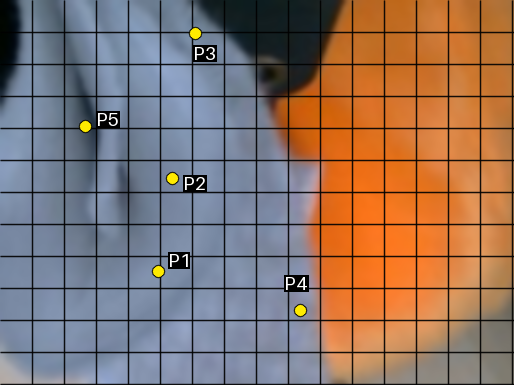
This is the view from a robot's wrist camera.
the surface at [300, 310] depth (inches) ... 3
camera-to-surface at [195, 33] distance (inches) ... 3
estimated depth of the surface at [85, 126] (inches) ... 3
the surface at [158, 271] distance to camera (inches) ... 3
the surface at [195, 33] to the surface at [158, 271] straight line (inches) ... 1
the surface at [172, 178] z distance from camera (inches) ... 3
